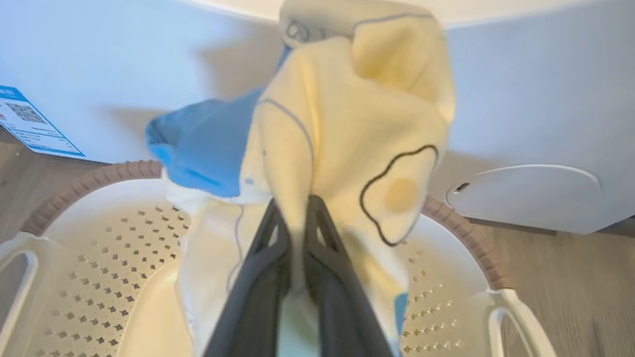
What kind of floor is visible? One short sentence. The floor is brownish-grey and looks like wood.
what's the real distance the surface at (542, 231) to the washer at (63, 32)
No need to be exact. Tell me briefly. About 465 mm.
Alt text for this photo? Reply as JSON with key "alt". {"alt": "A gripper holding a cream and blue cloth above a perforated laundry basket in front of a white appliance"}
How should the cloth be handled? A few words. Grip firmly, don't let it snag
